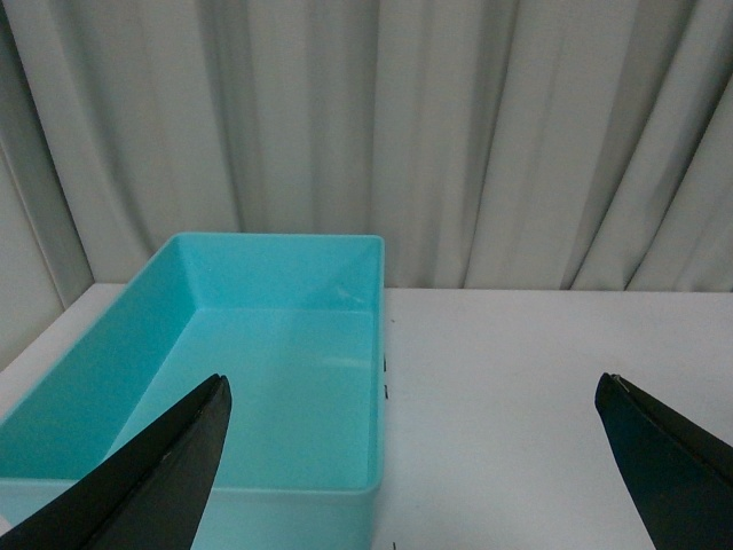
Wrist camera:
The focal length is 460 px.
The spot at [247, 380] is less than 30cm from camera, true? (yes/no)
no
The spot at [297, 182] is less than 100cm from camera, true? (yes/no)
yes
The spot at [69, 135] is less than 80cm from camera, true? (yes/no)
yes
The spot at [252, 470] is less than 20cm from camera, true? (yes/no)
no
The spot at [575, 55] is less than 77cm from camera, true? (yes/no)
yes
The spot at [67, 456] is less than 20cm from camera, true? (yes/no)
no
